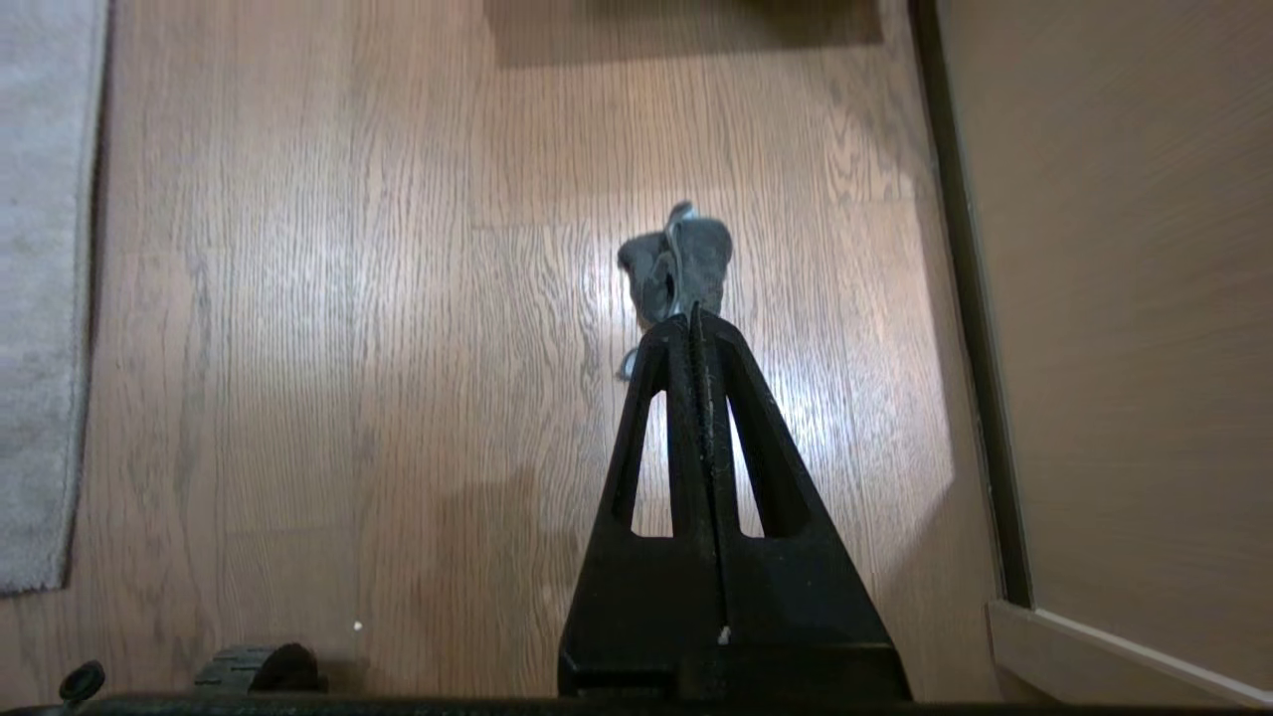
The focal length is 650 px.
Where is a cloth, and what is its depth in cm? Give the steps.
Location: (687, 261)
Endpoints: (630, 283), (732, 245)
Apparent size = √((732 − 630)² + (283 − 245)²) = 109 px
Actual size ≈ 11.1 cm
Depth = focal length × actual size / apparent size = 650 × 11.1 / 109 = 66.2 cm
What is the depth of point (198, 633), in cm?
60.5
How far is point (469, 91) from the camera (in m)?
0.708
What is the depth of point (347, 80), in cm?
71.0
